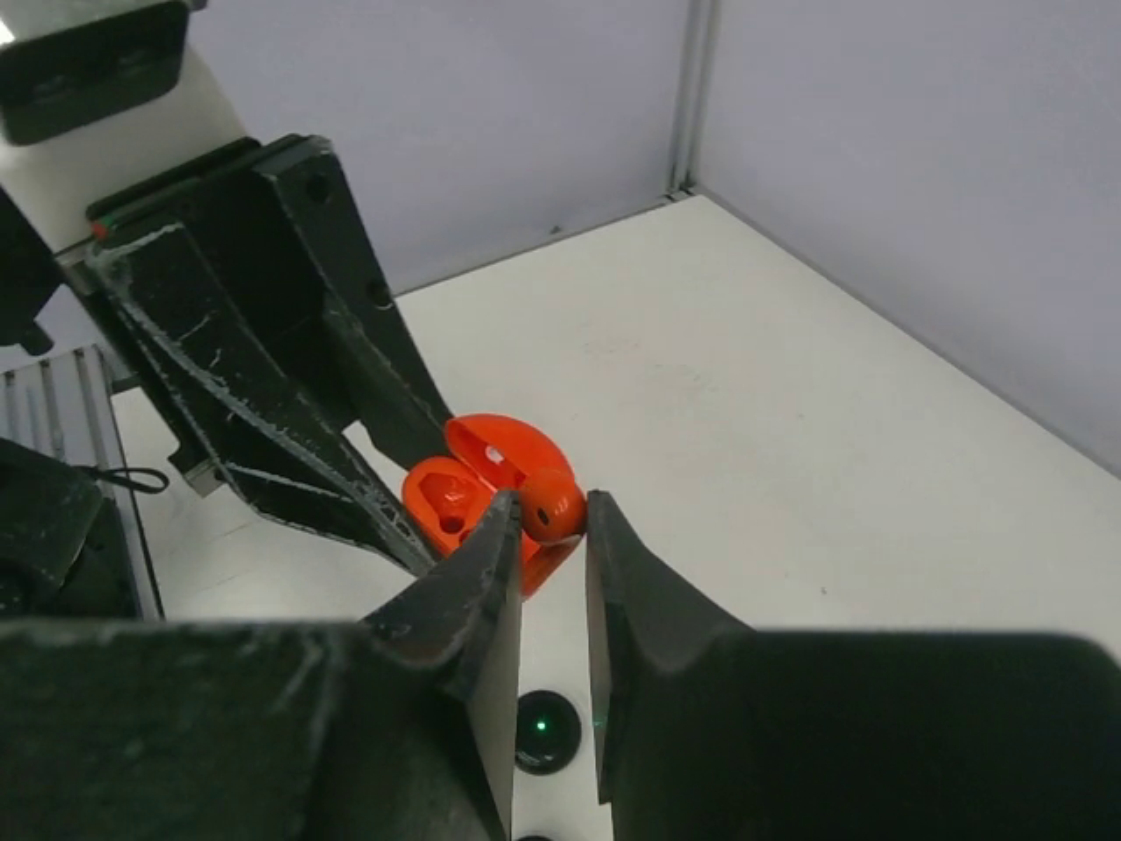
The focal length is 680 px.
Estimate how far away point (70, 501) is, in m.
0.399
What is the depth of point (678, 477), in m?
0.562
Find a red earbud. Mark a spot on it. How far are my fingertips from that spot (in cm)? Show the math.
Where the fingertips would meet: pixel (556, 506), depth ≈ 14.9 cm
Red earbud: pixel (556, 503), depth ≈ 14.1 cm
Ahead = object depth - fingertip depth = 14.1 - 14.9 = -0.8 cm
Right of the fingertips ≈ 0.0 cm
Down from the fingertips ≈ -0.1 cm
Distance = √(ahead² + right² + down²) = √((-0.8)² + 0.0² + (-0.1)²) = 0.8 cm
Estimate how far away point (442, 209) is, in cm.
78.4
